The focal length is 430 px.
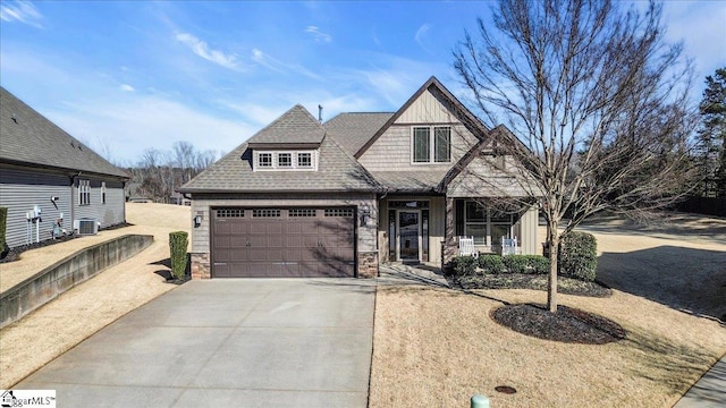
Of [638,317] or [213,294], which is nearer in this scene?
[638,317]

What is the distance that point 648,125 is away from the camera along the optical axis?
368 inches

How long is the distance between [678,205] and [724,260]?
92.7 feet

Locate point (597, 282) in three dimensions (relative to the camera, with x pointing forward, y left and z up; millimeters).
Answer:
(13875, -7478, -2517)

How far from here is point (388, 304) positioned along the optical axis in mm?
11070

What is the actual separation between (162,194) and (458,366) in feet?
202

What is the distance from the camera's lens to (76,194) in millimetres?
22297

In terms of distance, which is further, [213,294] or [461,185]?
[461,185]

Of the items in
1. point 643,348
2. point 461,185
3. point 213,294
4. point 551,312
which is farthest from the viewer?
point 461,185

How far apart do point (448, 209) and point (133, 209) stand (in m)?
30.6

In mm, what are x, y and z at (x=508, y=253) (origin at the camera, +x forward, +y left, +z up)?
(15945, -5347, -1810)

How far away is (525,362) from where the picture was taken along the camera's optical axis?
7.50 m

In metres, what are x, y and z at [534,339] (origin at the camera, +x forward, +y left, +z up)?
(8.65, -3.42, -2.70)

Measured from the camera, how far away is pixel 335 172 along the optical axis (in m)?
15.1

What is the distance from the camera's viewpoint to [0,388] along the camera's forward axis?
6.91 meters

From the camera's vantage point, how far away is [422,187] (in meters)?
15.9

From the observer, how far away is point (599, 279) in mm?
14867

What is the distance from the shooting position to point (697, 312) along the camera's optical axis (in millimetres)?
11492

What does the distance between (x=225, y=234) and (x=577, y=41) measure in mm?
11622

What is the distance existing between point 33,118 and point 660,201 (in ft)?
89.4

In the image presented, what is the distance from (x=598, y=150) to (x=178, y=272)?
12.5 m

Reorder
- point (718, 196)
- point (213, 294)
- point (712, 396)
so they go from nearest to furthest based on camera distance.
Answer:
point (712, 396), point (213, 294), point (718, 196)

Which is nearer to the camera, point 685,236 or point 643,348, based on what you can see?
point 643,348
